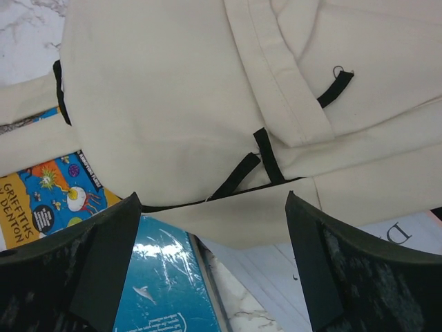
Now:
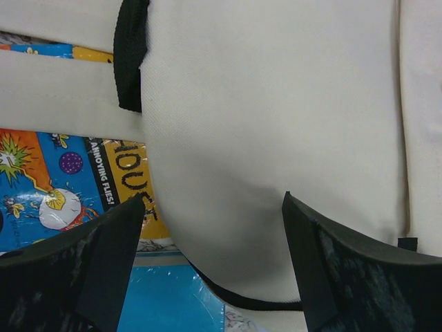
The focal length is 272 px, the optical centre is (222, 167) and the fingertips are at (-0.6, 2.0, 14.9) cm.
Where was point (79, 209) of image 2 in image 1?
[85, 195]
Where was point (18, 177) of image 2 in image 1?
[53, 187]
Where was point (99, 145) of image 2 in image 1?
[83, 155]
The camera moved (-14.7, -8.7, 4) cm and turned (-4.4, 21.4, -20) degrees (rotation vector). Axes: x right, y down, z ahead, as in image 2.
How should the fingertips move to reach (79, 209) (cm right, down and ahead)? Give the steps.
Match in image 1: (85, 195)
Lens distortion: small
Corrected for the turn = (85, 195) rotated by (4.4, -21.4, 20) degrees = (-78, 93)
Parallax in x = -78 - 79 = -157 px
Pixels from centre = -78 - 222 = -300 px
Depth = (focal length * move right - pixels from centre * move ahead) / parallax = (272 * (-14.7) - (-300) * 4) / (-157) = (-3998.4 - (-1200)) / (-157) = -2798.4 / (-157) = 17.8 cm
Right of the camera: about -9.5 cm
Down from the camera: about 2.8 cm
Offset = (right, down, depth) - fingertips = (-9.5, 2.8, 17.8) - (-0.6, 2.0, 14.9) = (-8.9, 0.8, 2.9) cm
Would closing now pinch that exact spot? no
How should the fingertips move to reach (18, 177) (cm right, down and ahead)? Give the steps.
Match in image 1: (53, 187)
Lens distortion: small
Corrected for the turn = (53, 187) rotated by (4.4, -21.4, 20) degrees = (-132, 63)
Parallax in x = -132 - 18 = -150 px
Pixels from centre = -132 - 222 = -354 px
Depth = (focal length * move right - pixels from centre * move ahead) / parallax = (272 * (-14.7) - (-354) * 4) / (-150) = (-3998.4 - (-1416)) / (-150) = -2582.4 / (-150) = 17.2 cm
Right of the camera: about -13.1 cm
Down from the camera: about 0.6 cm
Offset = (right, down, depth) - fingertips = (-13.1, 0.6, 17.2) - (-0.6, 2.0, 14.9) = (-12.5, -1.4, 2.3) cm
Would closing now pinch that exact spot? no
